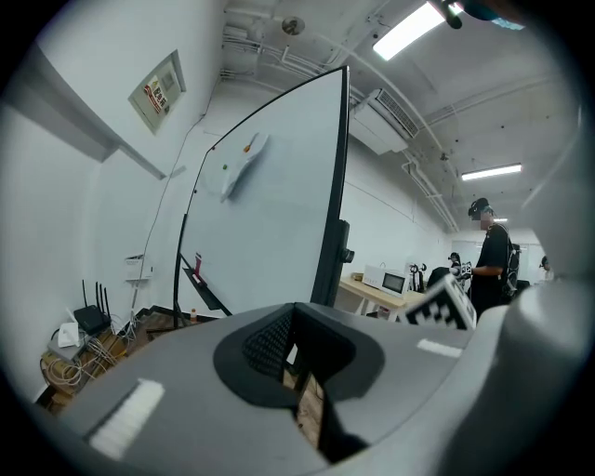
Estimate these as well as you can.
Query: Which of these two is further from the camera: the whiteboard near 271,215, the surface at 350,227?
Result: surface at 350,227
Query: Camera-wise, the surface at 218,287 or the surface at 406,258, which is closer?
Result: surface at 218,287
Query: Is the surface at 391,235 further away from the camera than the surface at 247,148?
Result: Yes
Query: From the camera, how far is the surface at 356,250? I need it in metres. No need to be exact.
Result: 2.2
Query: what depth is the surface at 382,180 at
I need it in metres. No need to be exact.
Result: 2.4
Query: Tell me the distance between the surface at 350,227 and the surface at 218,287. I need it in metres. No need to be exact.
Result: 2.0
